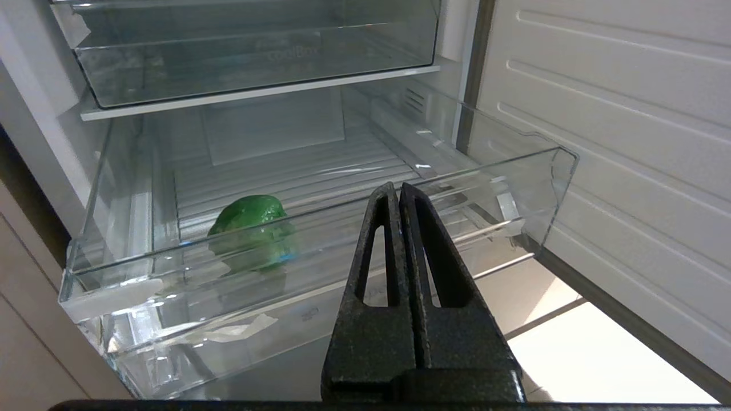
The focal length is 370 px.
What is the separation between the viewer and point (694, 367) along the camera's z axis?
327mm

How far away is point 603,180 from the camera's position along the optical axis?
0.35 metres

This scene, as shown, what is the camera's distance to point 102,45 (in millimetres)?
348

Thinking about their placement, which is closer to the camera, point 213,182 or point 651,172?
point 651,172

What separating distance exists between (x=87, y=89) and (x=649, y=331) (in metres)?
0.60

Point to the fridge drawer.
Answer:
[320,228]

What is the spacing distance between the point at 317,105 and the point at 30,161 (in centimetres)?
35.6

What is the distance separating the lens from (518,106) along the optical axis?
0.41 m

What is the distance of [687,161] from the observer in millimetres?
292

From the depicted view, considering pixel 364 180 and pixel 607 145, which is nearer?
pixel 607 145

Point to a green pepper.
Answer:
(252, 232)

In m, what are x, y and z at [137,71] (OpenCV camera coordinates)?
(-0.231, -0.137, 0.370)

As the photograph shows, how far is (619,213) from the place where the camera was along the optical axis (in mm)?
348

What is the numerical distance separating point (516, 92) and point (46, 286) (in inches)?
22.97

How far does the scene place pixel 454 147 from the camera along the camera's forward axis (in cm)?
49.9

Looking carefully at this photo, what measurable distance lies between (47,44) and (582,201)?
1.724 ft

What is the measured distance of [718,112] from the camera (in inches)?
10.57

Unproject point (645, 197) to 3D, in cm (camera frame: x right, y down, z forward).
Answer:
(25.2, -0.8, 32.6)
